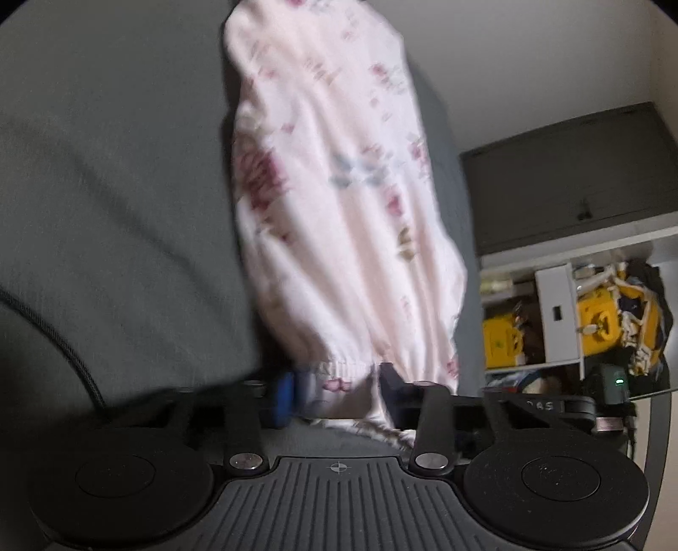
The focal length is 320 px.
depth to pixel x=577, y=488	1.6 in
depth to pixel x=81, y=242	3.3 in
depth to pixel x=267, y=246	5.3 in
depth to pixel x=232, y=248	5.4 in
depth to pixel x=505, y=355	66.4 in
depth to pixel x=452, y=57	55.8 in
